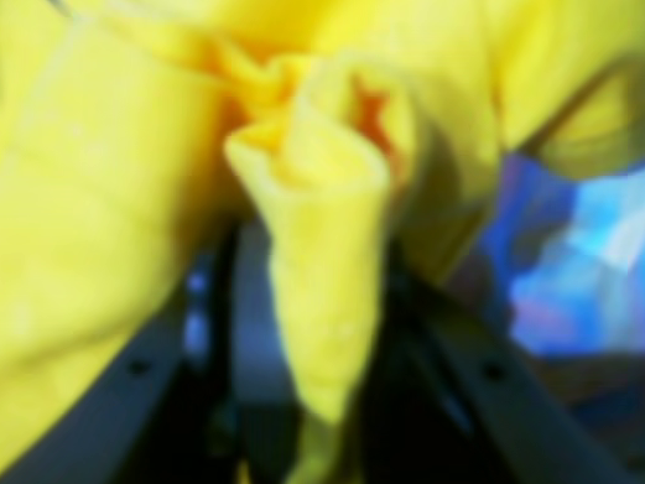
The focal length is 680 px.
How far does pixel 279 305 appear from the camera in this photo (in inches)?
3.61

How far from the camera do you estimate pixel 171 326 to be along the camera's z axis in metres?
0.093

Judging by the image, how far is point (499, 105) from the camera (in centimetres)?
11.8

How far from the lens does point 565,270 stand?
0.146m

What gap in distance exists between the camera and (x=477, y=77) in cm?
11.7

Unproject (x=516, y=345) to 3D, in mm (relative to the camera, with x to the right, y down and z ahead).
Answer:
(43, 23, 149)

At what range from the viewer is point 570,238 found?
14.5 cm

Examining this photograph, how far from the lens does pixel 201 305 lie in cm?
9.4

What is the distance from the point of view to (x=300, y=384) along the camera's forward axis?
0.302ft

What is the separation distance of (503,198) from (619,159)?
0.024 metres

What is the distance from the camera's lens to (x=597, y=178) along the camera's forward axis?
0.143 meters

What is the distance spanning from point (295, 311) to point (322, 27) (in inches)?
2.25

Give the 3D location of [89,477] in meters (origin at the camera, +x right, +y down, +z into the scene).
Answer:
(-0.023, 0.023, 0.065)

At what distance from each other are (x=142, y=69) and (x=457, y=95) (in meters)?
0.052

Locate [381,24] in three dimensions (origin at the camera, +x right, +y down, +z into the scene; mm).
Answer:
(10, -37, 120)

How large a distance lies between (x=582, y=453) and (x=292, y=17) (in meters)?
0.088
